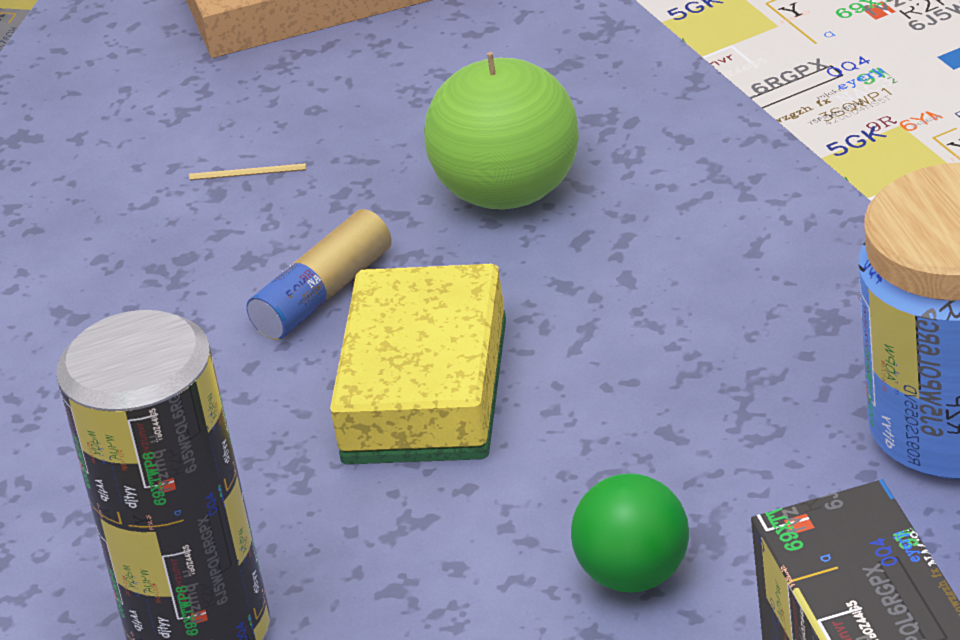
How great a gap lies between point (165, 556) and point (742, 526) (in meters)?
0.218

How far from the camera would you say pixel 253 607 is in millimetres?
1110

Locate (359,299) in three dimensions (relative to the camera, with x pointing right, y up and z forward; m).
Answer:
(-0.048, 0.008, 1.235)

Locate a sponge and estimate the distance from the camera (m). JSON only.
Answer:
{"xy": [420, 365], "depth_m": 1.197}

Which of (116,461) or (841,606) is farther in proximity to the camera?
(116,461)

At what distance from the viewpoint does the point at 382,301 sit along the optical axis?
1232 mm

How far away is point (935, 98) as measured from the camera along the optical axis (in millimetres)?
1348

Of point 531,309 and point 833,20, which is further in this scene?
point 833,20

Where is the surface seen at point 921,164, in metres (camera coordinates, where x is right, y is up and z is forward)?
(0.188, 0.066, 1.311)

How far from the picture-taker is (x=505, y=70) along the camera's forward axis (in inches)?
51.09

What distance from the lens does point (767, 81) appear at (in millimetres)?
1375

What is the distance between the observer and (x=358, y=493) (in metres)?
1.186

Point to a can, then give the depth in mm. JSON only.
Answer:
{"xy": [163, 479], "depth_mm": 1054}

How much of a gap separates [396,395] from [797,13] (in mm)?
339

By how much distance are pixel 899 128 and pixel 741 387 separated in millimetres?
184

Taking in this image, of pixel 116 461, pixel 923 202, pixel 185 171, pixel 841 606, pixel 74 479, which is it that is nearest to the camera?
pixel 841 606

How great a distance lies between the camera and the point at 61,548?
1182mm

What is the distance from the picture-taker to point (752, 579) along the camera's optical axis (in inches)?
44.11

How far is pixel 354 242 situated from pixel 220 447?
0.771 ft
